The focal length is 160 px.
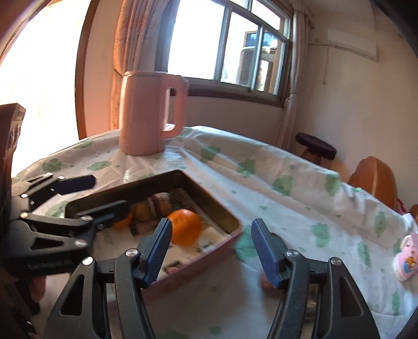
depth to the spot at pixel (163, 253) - 8.8 centimeters
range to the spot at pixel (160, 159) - 37.2 centimeters
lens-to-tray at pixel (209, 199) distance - 22.3 centimeters
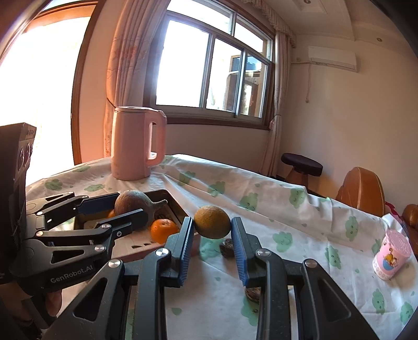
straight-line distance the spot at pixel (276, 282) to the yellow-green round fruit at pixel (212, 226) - 6.5 centimeters
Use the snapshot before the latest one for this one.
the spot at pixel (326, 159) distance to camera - 187.4 centimeters
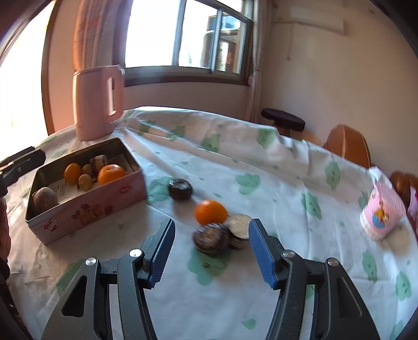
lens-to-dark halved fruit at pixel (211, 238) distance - 15.8 centimeters
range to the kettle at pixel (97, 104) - 32.7 centimeters
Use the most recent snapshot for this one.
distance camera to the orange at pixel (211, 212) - 18.5 centimeters
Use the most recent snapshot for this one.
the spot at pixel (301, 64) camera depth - 154.5 centimeters
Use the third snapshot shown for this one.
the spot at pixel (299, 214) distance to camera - 21.9 centimeters
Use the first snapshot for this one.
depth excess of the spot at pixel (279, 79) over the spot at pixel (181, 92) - 138.7 centimeters
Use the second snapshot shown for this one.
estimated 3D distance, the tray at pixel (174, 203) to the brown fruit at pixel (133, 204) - 16.7 centimeters
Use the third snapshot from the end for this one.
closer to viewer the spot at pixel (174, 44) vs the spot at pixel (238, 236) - the spot at pixel (238, 236)
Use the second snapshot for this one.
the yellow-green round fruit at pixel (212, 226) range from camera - 11.1 centimeters
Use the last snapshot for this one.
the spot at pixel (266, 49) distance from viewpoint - 174.4 centimeters
